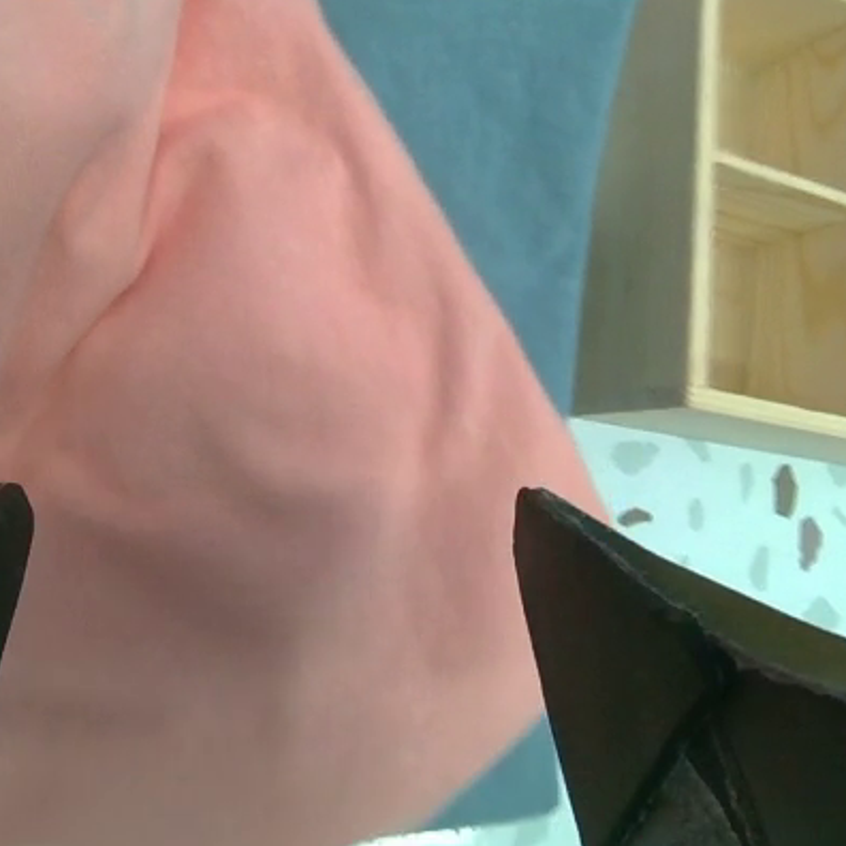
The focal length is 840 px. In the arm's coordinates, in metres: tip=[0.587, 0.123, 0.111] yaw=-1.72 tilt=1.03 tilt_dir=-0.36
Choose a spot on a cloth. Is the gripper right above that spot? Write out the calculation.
Cloth: at (251, 665)
Spot straight below the gripper: (228, 504)
Gap right in the picture ≈ 0.007 m
Gap up in the picture ≈ -0.034 m
Picture right, in the arm's axes = (cos(yaw), sin(yaw)) = (cos(-1.72), sin(-1.72)) = (-0.149, -0.989)
Picture up, in the arm's axes = (-sin(yaw), cos(yaw)) = (0.989, -0.149)
Move = gap right × picture right + gap up × picture up = 0.007 × (-0.149, -0.989) + (-0.034) × (0.989, -0.149) = (-0.035, -0.002) m
New position = tip + move = (0.587, 0.123) + (-0.035, -0.002) = (0.552, 0.121) m
Length of the move = √((-0.035)² + (-0.002)²) = 0.035 m
Lined up (within 0.02 m)? 0.035 ≥ 0.02, so no
